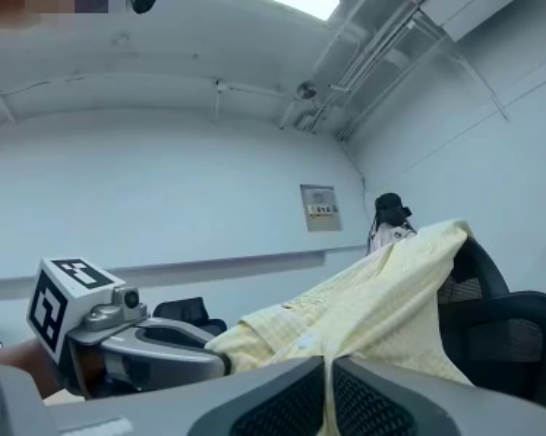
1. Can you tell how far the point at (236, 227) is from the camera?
2117 millimeters
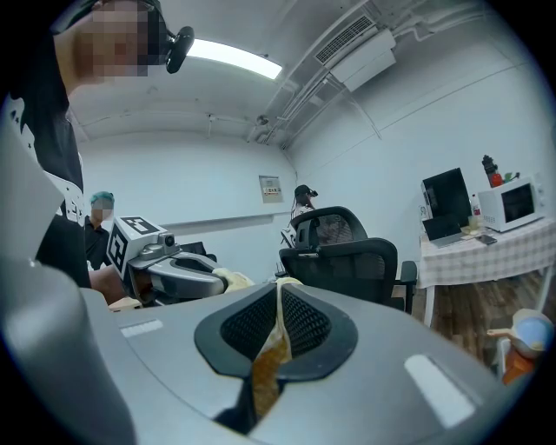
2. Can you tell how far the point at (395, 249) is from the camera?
294 millimeters
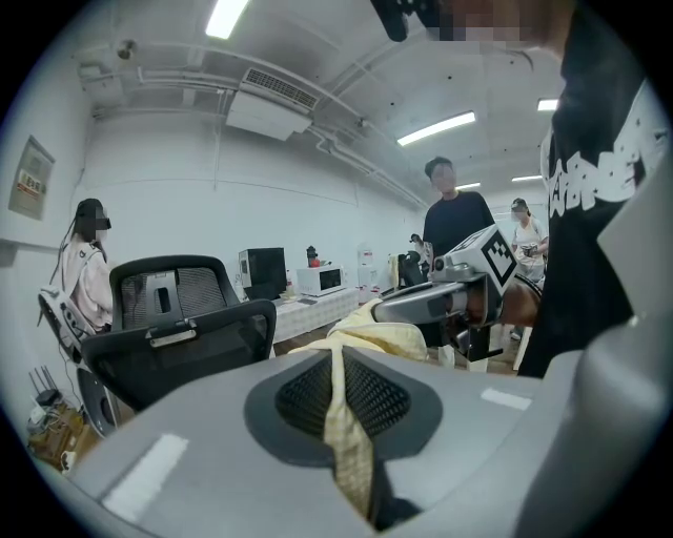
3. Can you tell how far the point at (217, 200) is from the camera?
1543 millimeters
